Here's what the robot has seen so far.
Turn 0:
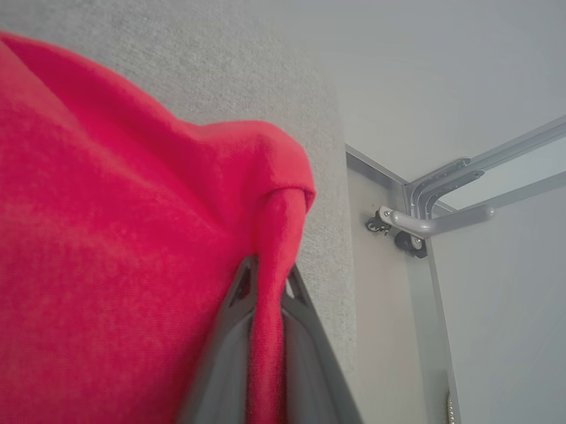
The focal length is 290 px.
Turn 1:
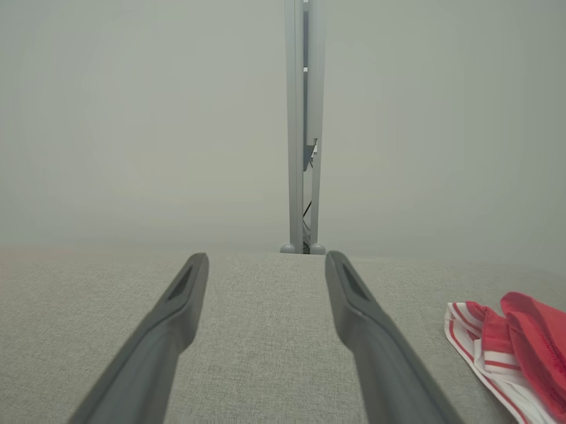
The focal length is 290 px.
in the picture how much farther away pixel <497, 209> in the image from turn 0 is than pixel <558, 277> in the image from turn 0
by 13.1cm
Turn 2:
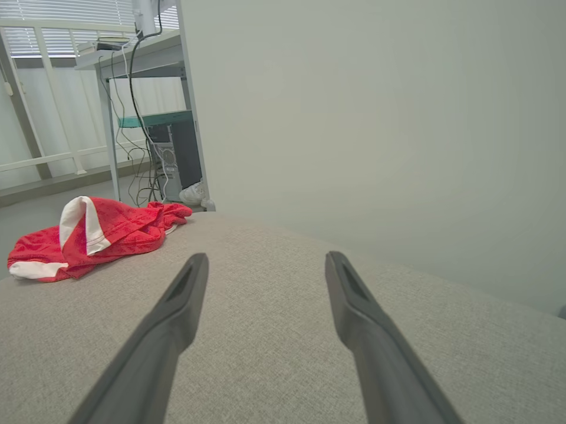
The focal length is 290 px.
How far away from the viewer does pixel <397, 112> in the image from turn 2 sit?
Looks like 55.5cm.
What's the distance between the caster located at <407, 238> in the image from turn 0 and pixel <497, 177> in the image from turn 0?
Approximately 24.2cm.
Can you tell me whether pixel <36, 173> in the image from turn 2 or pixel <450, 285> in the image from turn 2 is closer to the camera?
Closer: pixel <450, 285> in the image from turn 2
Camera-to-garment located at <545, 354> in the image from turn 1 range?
It's roughly 20.3cm from the lens.
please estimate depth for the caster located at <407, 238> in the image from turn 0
Roughly 80.5cm from the viewpoint.
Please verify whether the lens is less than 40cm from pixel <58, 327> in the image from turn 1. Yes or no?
yes
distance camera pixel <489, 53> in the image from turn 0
It's roughly 50.2cm from the lens.
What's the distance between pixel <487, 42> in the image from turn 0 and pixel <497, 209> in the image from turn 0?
33.1cm
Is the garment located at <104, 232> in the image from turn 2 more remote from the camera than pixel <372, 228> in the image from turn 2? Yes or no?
no
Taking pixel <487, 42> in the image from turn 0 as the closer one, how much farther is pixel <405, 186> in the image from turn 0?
Something like 32.6cm.
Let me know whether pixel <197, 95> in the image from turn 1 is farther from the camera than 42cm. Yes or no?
yes
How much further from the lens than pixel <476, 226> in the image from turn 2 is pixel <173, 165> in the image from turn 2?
That's about 99.2cm.
